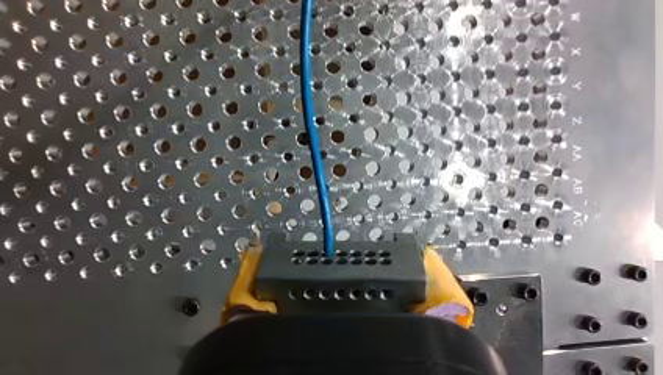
Does the gap between the lens and the surface at column 55, row 303 exceed 40cm? True or false?
Answer: False.
Tell me how far into the scene the surface at column 399, row 130 sits, measured from the camera. Roughly is fine.
Answer: It's about 28cm away.
Estimate how far the surface at column 332, row 28 lies from the surface at column 55, row 303 in the physical scene. Roughly is fine.
Answer: I'd say 23cm.
distance the surface at column 557, row 208 and the surface at column 268, row 19
Roughly is fine.
Answer: Close to 20cm.
